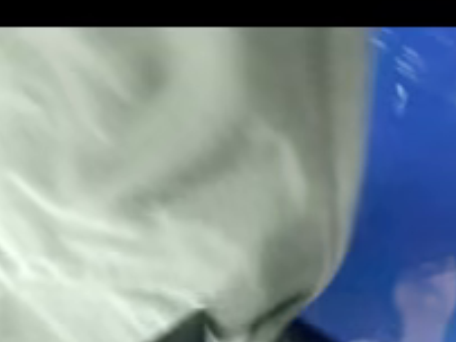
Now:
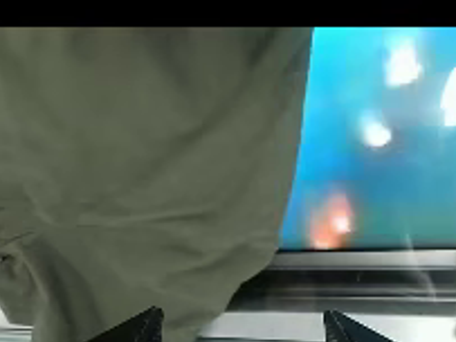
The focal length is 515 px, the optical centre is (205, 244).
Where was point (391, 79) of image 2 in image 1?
out of view
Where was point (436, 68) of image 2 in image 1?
out of view
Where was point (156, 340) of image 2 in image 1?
on the gripper
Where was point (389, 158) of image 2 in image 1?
out of view
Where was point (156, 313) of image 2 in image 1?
on the gripper
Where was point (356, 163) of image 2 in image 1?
out of view
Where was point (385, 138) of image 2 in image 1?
out of view
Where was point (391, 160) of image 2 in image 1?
out of view
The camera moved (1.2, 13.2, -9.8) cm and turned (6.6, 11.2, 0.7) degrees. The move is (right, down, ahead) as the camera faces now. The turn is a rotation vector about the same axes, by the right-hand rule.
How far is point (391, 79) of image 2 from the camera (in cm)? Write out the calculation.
In image 1: out of view, so can't triangulate
Depth ≈ 22.3 cm
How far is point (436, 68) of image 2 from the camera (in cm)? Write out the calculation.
In image 1: out of view, so can't triangulate
Depth ≈ 21.5 cm
